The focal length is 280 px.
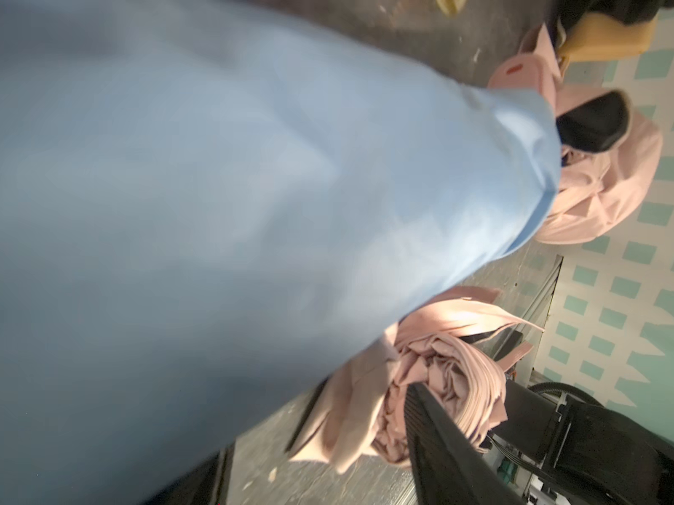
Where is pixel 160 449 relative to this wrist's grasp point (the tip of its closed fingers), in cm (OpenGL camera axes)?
(-3.1, 0.9, 3.8)

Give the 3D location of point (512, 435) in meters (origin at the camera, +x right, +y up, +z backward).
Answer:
(0.193, -0.190, -0.333)

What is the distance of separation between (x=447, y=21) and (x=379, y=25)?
1.85 inches

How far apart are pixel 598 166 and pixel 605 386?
0.586 metres

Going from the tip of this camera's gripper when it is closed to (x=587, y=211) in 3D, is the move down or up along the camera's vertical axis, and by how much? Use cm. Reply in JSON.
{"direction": "up", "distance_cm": 7.3}

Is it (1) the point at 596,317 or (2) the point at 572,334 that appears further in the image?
(2) the point at 572,334

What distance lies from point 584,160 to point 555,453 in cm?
29.0

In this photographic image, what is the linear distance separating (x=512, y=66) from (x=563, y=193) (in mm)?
75

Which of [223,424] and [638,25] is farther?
[638,25]

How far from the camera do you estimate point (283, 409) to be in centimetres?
11.7

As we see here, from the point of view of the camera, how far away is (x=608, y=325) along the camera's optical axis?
52.4 cm

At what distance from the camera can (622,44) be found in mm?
202

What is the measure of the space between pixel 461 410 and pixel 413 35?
0.144 metres

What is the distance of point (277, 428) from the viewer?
118mm

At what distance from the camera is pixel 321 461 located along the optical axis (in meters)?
0.138

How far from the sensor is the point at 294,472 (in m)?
0.135

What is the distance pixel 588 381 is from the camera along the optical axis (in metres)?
0.582

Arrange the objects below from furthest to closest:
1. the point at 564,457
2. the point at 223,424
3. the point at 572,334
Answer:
the point at 572,334 > the point at 564,457 > the point at 223,424

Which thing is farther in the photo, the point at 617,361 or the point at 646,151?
the point at 617,361

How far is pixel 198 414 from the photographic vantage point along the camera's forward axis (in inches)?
2.44

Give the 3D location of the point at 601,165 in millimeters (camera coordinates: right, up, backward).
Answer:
(156, 49, -178)

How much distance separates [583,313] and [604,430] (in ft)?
1.028

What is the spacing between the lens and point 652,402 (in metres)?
0.523

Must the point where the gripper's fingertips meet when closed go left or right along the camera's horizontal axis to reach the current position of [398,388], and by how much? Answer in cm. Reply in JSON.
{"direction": "right", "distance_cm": 3.5}

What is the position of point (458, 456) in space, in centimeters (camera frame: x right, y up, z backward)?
(2.8, -4.4, -6.8)

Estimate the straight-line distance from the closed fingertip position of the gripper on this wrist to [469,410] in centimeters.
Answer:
7.2

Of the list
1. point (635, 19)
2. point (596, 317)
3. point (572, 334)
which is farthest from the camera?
point (572, 334)
